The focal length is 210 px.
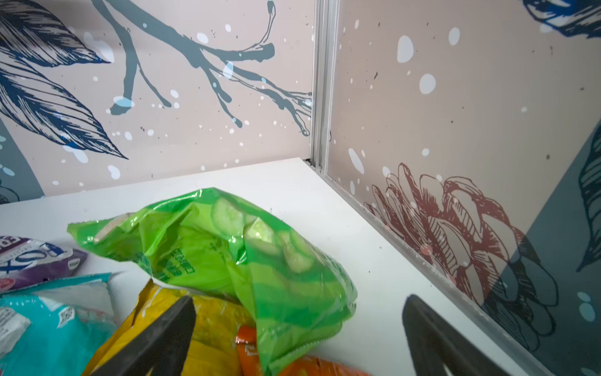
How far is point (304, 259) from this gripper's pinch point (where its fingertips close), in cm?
5.3

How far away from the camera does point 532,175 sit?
0.199 m

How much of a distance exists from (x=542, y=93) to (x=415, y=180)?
16.0 cm

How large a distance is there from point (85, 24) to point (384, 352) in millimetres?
588

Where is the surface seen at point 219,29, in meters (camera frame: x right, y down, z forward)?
(-0.153, -0.281, 0.405)

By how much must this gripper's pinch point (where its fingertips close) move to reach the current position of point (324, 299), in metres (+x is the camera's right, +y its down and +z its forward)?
(0.016, 0.016, 0.037)

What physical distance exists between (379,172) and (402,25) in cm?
21.0

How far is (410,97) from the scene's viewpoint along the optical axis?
304 millimetres

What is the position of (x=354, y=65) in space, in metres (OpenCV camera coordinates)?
(0.107, -0.216, 0.405)

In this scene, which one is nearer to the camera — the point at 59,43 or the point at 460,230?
the point at 460,230

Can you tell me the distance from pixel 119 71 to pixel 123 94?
3.6cm

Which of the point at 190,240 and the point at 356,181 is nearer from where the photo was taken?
the point at 190,240

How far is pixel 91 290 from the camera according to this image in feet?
0.691

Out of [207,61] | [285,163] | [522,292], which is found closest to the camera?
[522,292]

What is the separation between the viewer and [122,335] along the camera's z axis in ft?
0.494

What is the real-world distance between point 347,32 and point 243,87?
236mm

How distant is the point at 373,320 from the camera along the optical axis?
0.707 feet

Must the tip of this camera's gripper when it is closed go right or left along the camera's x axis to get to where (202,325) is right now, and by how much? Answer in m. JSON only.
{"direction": "left", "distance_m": 0.075}

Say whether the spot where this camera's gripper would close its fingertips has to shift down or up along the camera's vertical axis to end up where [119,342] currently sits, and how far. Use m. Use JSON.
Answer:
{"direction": "down", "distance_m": 0.049}

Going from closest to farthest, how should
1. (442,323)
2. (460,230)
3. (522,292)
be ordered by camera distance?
(442,323) < (522,292) < (460,230)

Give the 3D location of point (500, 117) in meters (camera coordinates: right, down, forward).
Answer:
(0.204, -0.064, 0.213)

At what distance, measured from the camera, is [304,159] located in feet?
1.956

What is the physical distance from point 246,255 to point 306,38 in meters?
0.484

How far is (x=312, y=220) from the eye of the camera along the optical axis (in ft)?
1.143

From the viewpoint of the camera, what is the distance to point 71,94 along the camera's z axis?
36.3 centimetres

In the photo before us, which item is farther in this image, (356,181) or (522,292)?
(356,181)

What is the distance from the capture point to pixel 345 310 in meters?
0.152
